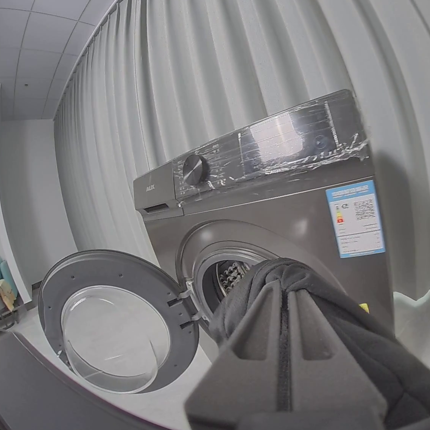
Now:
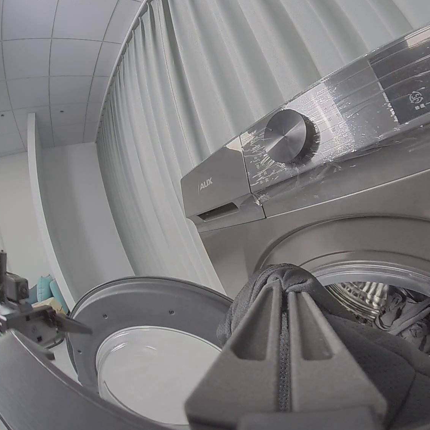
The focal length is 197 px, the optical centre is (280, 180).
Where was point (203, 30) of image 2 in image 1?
[172, 34]
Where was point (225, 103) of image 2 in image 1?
[181, 108]
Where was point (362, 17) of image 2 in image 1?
[305, 53]
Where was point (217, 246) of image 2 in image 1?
[155, 232]
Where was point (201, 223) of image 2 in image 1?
[145, 214]
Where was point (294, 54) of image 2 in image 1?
[244, 76]
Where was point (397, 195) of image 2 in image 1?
[247, 211]
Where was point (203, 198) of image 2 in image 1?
[147, 197]
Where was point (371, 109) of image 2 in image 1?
[235, 163]
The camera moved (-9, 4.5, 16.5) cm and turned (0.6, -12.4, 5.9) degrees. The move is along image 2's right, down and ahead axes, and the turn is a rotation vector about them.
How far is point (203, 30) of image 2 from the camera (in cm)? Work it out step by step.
In image 1: (172, 34)
Lens distortion: too large to triangulate
Depth ≈ 95.3 cm
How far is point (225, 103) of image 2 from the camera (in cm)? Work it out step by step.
In image 1: (181, 108)
Lens distortion: too large to triangulate
Depth ≈ 93.5 cm
